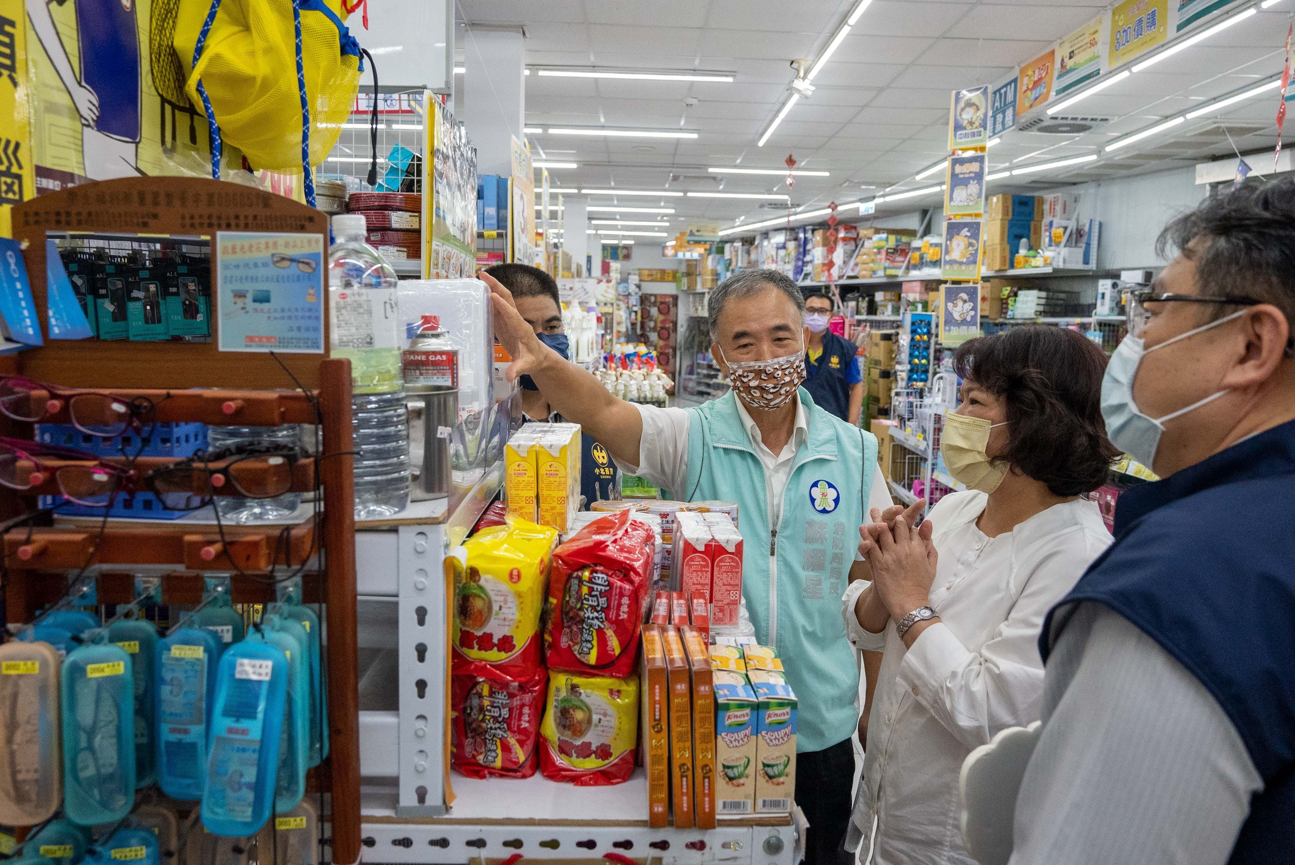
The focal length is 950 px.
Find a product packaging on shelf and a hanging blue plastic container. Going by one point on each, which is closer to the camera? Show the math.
Product packaging on shelf: pixel (679, 729), depth ≈ 94.7 cm
Hanging blue plastic container: pixel (244, 738), depth ≈ 80.1 cm
Compare the depths: 80.1 < 94.7
Closer: hanging blue plastic container
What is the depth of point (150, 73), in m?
1.177
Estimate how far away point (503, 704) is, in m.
1.009
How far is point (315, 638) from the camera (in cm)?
89.1
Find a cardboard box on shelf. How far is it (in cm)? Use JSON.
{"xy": [654, 725], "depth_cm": 95.1}
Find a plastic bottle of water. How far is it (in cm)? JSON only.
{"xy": [370, 366], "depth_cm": 93.5}
